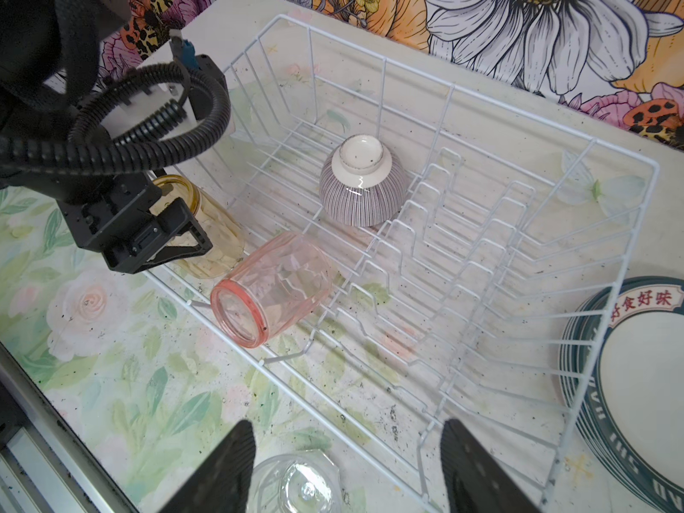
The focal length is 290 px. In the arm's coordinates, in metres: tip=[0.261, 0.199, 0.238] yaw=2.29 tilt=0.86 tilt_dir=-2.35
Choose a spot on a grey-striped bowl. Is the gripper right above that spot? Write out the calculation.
Grey-striped bowl: pixel (362, 187)
Where the gripper would land: (363, 408)
Offset right in the image ≈ 0.007 m
Offset up in the image ≈ 0.213 m
Image right, in the arm's axes = (cos(yaw), sin(yaw)) = (cos(2.29), sin(2.29)) = (-0.659, 0.752)
Image up, in the arm's axes = (-sin(yaw), cos(yaw)) = (-0.752, -0.659)
Move = offset right × image right + offset up × image up = 0.007 × (-0.659, 0.752) + 0.213 × (-0.752, -0.659) = (-0.165, -0.135) m
Goal = tip + move = (0.261, 0.199) + (-0.165, -0.135) = (0.096, 0.064) m
Distance to move = √((-0.165)² + (-0.135)²) = 0.213 m
Lined up (within 0.02 m)? 0.213 ≥ 0.02, so no
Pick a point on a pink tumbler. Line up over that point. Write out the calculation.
Pink tumbler: pixel (274, 289)
Where the gripper would land: (363, 408)
Offset right in the image ≈ -0.071 m
Offset up in the image ≈ 0.091 m
Image right, in the arm's axes = (cos(yaw), sin(yaw)) = (cos(2.29), sin(2.29)) = (-0.659, 0.752)
Image up, in the arm's axes = (-sin(yaw), cos(yaw)) = (-0.752, -0.659)
Move = offset right × image right + offset up × image up = -0.071 × (-0.659, 0.752) + 0.091 × (-0.752, -0.659) = (-0.022, -0.113) m
Goal = tip + move = (0.261, 0.199) + (-0.022, -0.113) = (0.239, 0.086) m
Distance to move = √((-0.022)² + (-0.113)²) = 0.115 m
Already lined up (within 0.02 m)? 0.115 ≥ 0.02, so no
